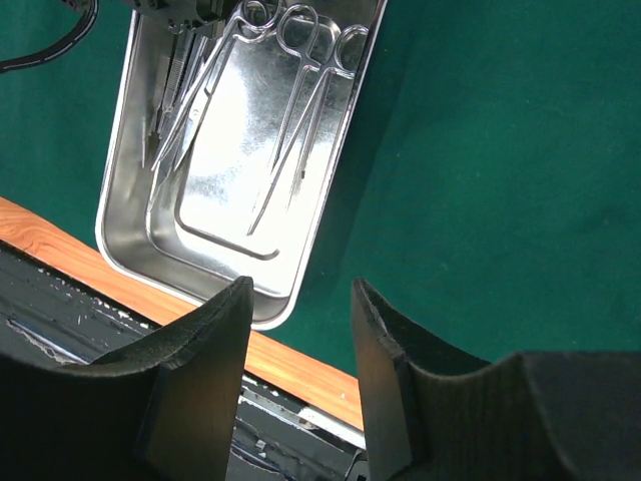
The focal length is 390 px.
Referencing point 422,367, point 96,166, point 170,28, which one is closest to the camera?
point 422,367

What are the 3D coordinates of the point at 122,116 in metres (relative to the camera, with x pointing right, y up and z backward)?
(-0.133, 0.083, -0.263)

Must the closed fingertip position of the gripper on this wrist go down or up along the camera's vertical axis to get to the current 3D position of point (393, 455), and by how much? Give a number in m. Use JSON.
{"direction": "down", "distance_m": 0.022}

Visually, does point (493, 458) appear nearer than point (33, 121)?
Yes

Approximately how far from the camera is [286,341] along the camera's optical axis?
0.977 ft

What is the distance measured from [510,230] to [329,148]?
0.13m

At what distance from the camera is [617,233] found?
229mm

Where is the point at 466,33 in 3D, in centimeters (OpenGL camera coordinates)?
(9.1, 12.5, -23.6)

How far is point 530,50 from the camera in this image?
227mm

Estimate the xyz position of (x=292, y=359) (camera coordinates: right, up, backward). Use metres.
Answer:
(-0.019, -0.094, -0.302)

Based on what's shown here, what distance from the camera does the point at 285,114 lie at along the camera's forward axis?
0.27 meters

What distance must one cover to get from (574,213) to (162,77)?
0.971 ft

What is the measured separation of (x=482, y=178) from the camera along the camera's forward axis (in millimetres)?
245

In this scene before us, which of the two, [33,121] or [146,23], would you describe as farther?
[33,121]

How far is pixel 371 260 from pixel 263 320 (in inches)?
3.29

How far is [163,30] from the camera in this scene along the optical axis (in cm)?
27.3

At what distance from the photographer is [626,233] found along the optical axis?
0.23 m

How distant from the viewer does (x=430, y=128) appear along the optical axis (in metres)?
0.25

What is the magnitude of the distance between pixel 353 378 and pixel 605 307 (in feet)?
0.56

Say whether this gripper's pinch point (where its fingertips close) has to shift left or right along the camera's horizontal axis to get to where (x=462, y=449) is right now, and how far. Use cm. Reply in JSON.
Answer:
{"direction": "right", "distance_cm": 2.4}

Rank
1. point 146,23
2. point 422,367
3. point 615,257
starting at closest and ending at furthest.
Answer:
point 422,367
point 615,257
point 146,23

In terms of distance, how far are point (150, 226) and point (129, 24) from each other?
15.6 cm

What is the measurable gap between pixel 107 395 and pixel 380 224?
0.757 ft

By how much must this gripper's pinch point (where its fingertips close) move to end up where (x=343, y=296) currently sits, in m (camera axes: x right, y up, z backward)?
(0.025, -0.022, -0.132)

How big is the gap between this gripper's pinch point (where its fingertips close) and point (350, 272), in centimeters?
13.2

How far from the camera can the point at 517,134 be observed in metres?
0.24

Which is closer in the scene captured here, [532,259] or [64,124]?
[532,259]
